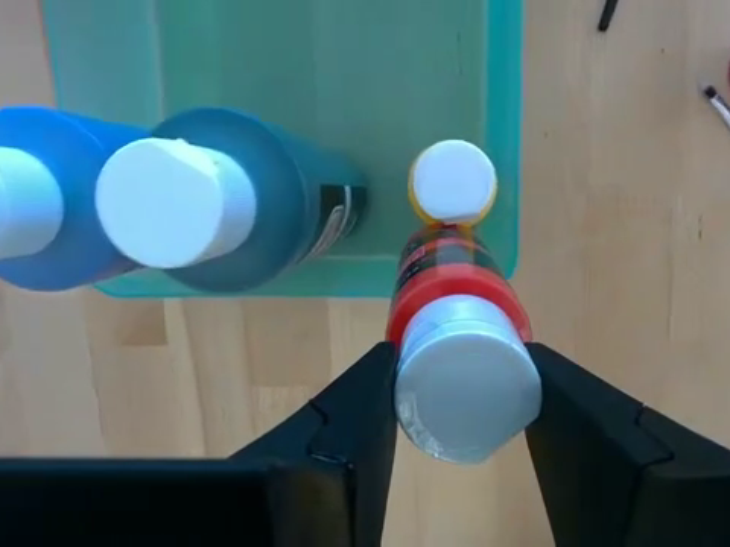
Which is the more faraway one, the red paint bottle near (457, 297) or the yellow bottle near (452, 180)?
the yellow bottle
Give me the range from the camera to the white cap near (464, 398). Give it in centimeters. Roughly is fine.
9 centimeters
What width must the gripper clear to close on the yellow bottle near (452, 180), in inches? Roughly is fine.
1 inch
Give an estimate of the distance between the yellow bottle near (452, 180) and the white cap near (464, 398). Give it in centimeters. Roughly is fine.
9 centimeters
